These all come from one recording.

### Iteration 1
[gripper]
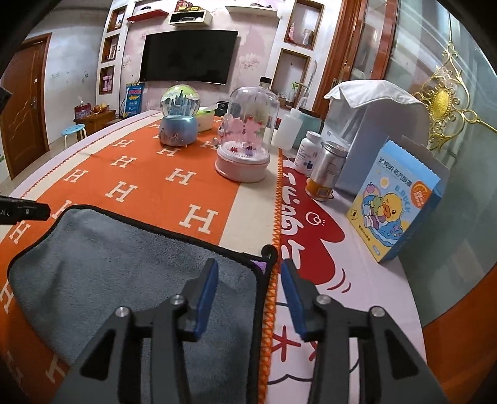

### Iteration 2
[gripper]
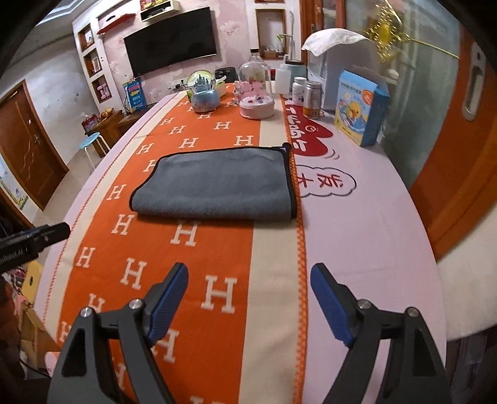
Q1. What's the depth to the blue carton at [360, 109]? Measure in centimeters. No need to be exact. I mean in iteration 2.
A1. Approx. 35 cm.

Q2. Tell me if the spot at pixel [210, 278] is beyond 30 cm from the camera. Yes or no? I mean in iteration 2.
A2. No.

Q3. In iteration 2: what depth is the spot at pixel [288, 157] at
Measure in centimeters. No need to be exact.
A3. Approx. 37 cm.

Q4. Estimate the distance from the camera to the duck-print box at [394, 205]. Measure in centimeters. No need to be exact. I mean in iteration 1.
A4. Approx. 23 cm.

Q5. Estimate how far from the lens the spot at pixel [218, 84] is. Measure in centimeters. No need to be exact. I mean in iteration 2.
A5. Approx. 63 cm.

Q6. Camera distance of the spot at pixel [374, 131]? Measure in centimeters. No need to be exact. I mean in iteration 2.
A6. Approx. 37 cm.

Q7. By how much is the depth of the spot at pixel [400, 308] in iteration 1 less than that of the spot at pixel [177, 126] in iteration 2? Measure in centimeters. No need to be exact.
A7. 35 cm.

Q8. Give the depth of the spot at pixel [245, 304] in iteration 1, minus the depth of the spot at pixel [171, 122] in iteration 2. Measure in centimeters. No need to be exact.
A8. -40 cm.

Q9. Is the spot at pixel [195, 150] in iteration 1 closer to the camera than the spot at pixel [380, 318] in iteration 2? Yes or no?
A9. No.

